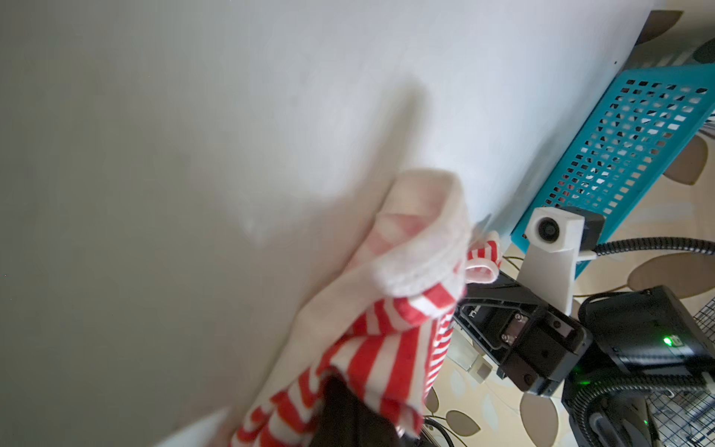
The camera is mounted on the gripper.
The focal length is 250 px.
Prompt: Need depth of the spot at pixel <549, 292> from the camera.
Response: 0.251m.

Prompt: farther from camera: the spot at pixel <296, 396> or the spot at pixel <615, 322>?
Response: The spot at pixel <615, 322>.

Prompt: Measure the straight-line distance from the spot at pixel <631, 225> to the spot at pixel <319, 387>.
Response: 0.745m.

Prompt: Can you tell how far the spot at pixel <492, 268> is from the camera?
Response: 0.195m.

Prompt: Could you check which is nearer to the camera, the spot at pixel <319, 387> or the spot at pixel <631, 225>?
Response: The spot at pixel <319, 387>.

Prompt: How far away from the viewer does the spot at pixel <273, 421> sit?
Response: 0.069m.

